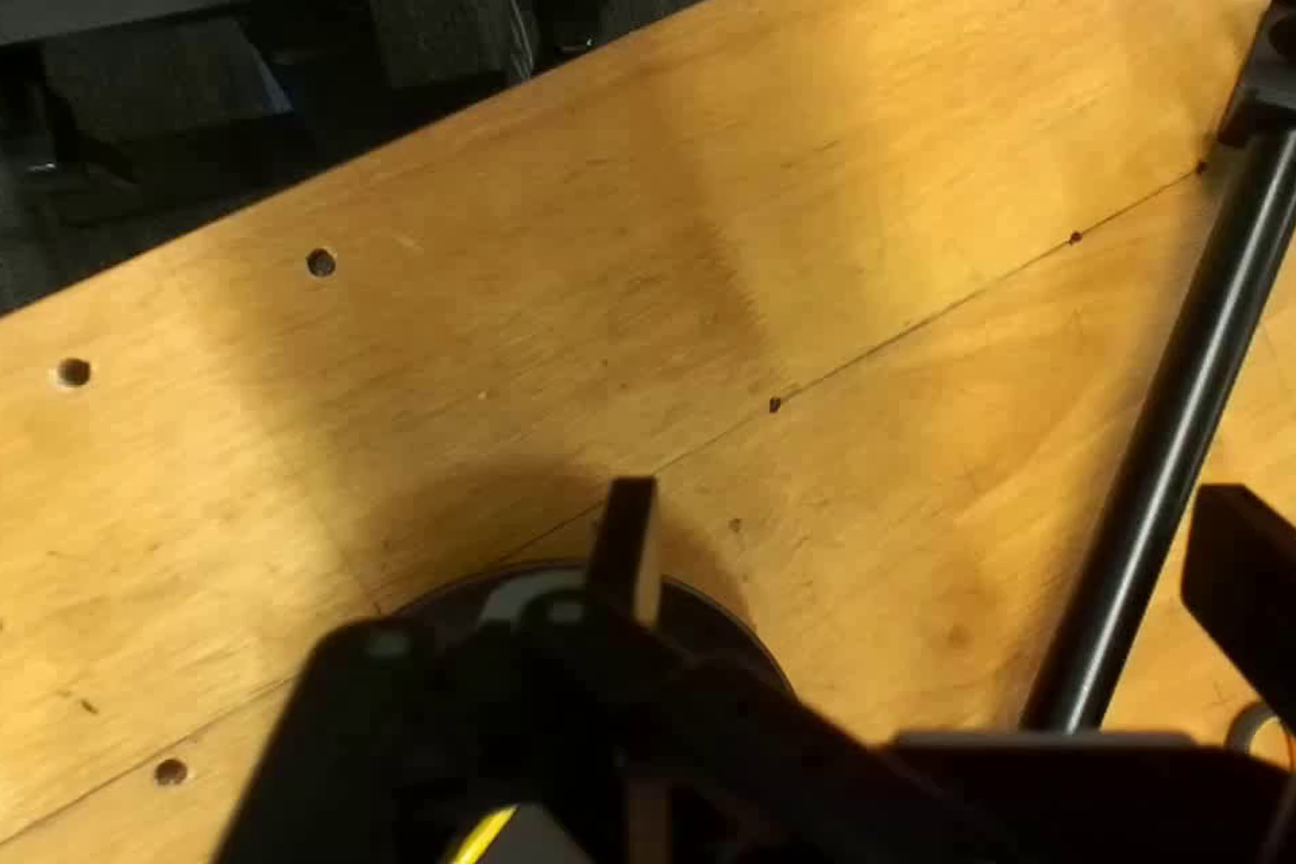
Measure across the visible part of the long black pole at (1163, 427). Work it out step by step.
True size ≈ 2.7 cm
Edge pixels: (1139, 418), (1209, 446)
Size in pixels = √((1209 − 1139)² + (446 − 418)²) = 75 px
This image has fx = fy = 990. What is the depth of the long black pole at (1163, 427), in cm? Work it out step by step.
Depth = focal length × true size ÷ size in pixels = 990 × 2.7 ÷ 75 = 35.6 cm
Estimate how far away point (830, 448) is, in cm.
38.2
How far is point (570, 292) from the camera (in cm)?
35.2
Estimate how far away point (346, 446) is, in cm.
33.4
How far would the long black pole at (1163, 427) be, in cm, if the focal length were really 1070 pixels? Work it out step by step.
Depth = focal length × true size ÷ size in pixels = 1070 × 2.7 ÷ 75 = 38.5 cm
